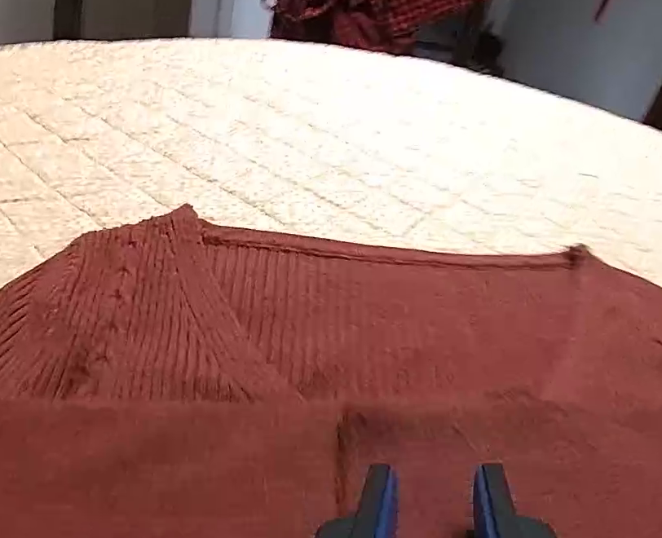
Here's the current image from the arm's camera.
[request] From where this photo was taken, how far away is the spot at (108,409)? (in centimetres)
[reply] 13.0 cm.
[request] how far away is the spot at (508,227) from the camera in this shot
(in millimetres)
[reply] 259 mm.
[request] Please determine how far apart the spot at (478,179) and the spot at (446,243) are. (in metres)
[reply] 0.076 m.
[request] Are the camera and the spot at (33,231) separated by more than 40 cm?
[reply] No.
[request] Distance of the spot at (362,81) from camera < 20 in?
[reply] Yes.
